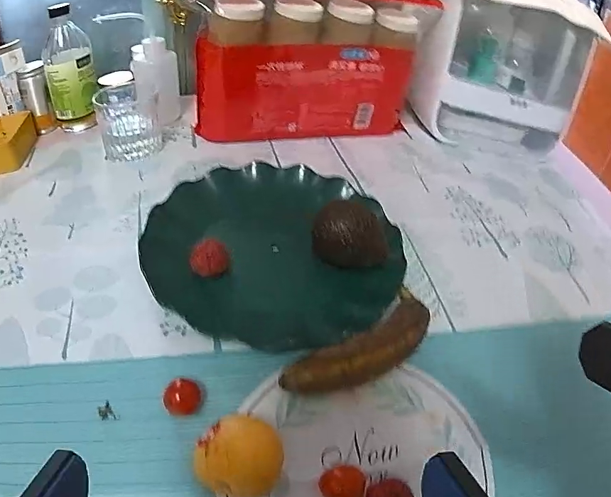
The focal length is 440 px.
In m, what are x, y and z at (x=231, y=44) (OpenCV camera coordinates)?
(-0.074, -0.233, 0.450)

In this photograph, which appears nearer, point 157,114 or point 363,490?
point 363,490

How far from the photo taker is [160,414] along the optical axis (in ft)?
0.926

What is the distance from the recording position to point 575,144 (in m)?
1.974

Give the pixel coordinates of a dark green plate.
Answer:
[253, 311]

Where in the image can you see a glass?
(128, 122)

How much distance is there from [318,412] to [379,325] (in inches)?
3.23

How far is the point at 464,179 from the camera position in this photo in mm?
570

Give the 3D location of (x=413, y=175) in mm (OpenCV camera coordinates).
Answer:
(140, -98, 556)

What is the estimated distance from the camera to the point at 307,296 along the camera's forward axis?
0.373 metres

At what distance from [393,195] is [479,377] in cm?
24.4

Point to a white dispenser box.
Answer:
(509, 62)

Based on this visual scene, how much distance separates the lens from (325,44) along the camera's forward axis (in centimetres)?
48.3

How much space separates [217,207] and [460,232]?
269 millimetres

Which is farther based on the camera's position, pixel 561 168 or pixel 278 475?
pixel 561 168

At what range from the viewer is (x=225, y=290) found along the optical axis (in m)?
0.369

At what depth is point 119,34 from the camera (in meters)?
0.565

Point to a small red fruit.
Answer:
[210, 259]

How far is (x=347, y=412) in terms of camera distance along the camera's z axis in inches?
11.94

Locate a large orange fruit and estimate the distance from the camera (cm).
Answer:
(239, 456), 22.4 cm

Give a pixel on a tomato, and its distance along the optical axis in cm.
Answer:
[182, 396], 27.4 cm

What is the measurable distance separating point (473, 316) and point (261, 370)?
0.208 meters

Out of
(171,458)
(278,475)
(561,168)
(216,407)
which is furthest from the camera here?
(561,168)
